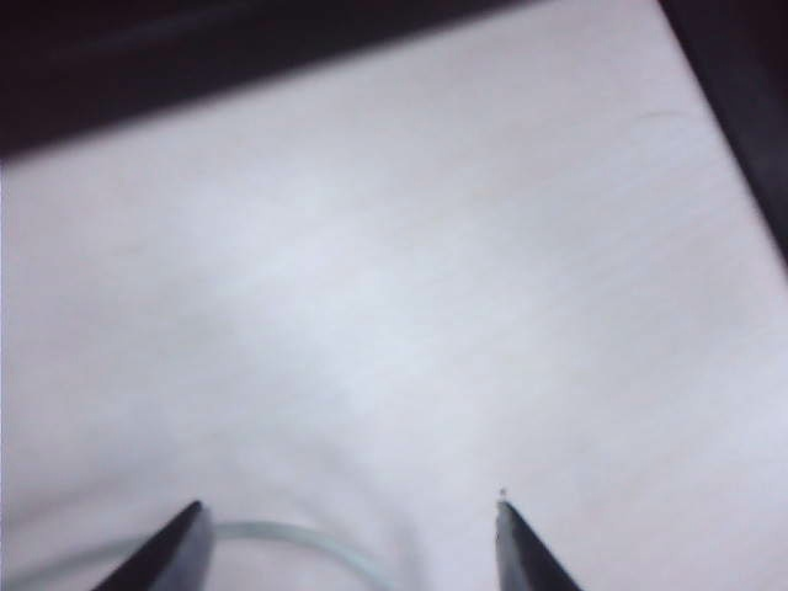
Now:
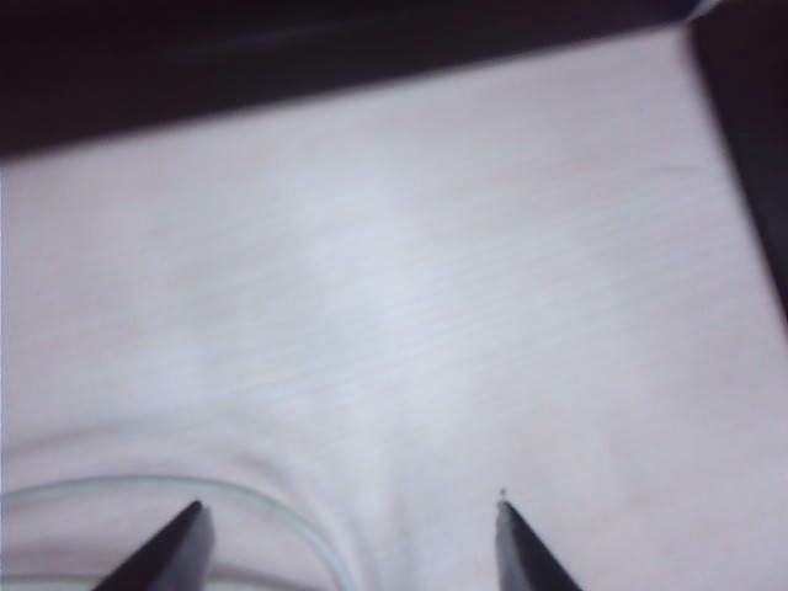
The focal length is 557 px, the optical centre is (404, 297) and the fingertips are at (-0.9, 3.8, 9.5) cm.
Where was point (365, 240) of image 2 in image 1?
[351, 235]
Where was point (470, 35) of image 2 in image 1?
out of view
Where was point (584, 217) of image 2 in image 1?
[574, 180]
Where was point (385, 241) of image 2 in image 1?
[373, 234]
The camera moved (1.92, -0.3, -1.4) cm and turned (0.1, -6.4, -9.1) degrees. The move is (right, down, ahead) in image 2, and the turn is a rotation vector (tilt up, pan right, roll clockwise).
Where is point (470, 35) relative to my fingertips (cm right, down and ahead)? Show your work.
Match in image 1: out of view, so can't triangulate
Depth ≈ 16.3 cm
Right of the camera = (x − centre x) × depth / focal length = (470 − 404) × 16.3 / 557 = 1.9 cm
Down from the camera = (y − centre y) × depth / focal length = (35 − 297) × 16.3 / 557 = -7.7 cm
From the fingertips = (right, down, depth) − fingertips = (1.9, -7.7, 16.3) − (-0.9, 3.8, 9.5) = (2.8, -11.5, 6.8) cm
Between the fingers? no
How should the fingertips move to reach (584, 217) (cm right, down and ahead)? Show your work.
Match in image 1: (574, 180)
Lens distortion: small
With the camera's turn undone = (574, 180) rotated by (-0.1, 6.4, 9.1) degrees = (662, 211)
Parallax in x = 662 − 584 = 78 px
Pixels from centre = 662 − 404 = 258 px
Depth = (focal length × move right − pixels from centre × move ahead) / parallax = (557 × 1.92 − 258 × (-1.4)) / 78 = (1069.44 − (-361.2)) / 78 = 1430.64 / 78 = 18.3 cm
Right of the camera = (x − centre x) × depth / focal length = (584 − 404) × 18.3 / 557 = 5.9 cm
Down from the camera = (y − centre y) × depth / focal length = (217 − 297) × 18.3 / 557 = -2.6 cm
From the fingertips = (right, down, depth) − fingertips = (5.9, -2.6, 18.3) − (-0.9, 3.8, 9.5) = (6.8, -6.4, 8.8) cm
Between the fingers? no
